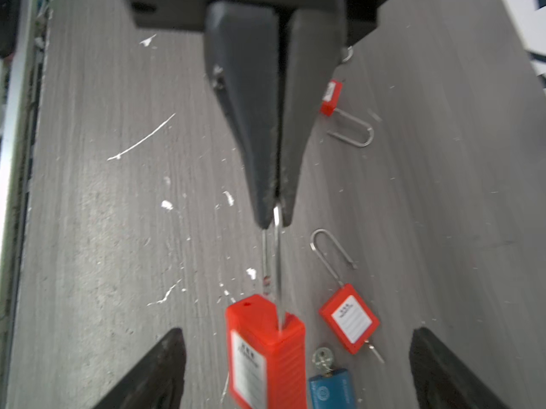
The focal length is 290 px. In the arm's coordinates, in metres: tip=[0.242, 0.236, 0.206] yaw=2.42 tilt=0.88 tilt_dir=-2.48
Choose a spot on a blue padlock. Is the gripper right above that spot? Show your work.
Blue padlock: pixel (329, 385)
Where the gripper would land: (282, 333)
Error right in the image ≈ 0.072 m
Error up in the image ≈ -0.053 m
Image right, in the arm's axes = (cos(yaw), sin(yaw)) = (cos(2.42), sin(2.42)) = (-0.751, 0.661)
Image up, in the arm's axes = (-sin(yaw), cos(yaw)) = (-0.661, -0.751)
Move = error right × image right + error up × image up = 0.072 × (-0.751, 0.661) + (-0.053) × (-0.661, -0.751) = (-0.019, 0.087) m
Goal = tip + move = (0.242, 0.236) + (-0.019, 0.087) = (0.223, 0.323) m
Length of the move = √((-0.019)² + 0.087²) = 0.089 m
Lined up (within 0.02 m)? 0.089 ≥ 0.02, so no
